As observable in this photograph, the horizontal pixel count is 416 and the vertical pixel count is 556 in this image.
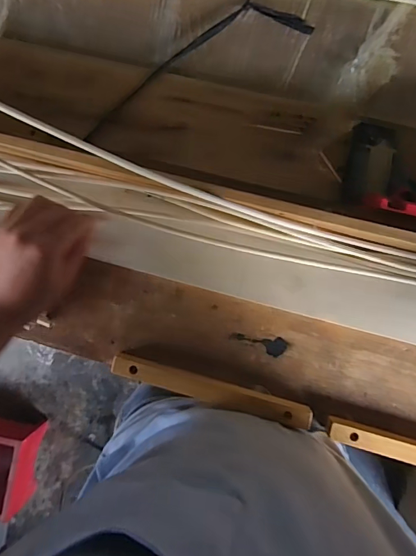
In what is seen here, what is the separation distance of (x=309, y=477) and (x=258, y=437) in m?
0.054

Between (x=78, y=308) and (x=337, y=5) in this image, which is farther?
(x=337, y=5)

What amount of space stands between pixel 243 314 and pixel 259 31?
1.408ft

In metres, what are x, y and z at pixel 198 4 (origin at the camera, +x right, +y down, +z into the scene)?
(-0.015, -0.420, 0.602)

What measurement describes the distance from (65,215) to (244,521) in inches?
11.53

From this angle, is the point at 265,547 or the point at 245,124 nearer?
the point at 265,547

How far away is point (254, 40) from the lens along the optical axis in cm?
60.8

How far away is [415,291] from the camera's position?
485 mm

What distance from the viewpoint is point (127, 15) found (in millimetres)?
618

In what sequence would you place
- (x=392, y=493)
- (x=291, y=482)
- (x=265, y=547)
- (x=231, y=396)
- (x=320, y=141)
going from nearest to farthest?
1. (x=265, y=547)
2. (x=291, y=482)
3. (x=231, y=396)
4. (x=320, y=141)
5. (x=392, y=493)

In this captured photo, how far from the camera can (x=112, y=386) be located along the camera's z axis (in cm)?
140.7

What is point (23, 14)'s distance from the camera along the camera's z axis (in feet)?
2.030

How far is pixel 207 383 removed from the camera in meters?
0.497

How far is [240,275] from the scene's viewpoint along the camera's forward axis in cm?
48.4

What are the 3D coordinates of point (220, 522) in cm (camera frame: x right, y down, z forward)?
(0.7, 14.8, 28.4)

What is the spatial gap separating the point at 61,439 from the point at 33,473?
119 millimetres

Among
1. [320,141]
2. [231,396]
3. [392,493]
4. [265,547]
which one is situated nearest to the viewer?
[265,547]

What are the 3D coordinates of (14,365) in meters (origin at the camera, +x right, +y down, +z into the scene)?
(-0.649, 0.282, 1.428)

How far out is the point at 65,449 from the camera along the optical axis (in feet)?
4.692

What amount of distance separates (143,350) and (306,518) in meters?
0.248

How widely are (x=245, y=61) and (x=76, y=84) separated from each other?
25.9cm

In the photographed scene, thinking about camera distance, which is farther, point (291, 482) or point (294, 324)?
point (294, 324)

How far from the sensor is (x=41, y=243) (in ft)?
1.234
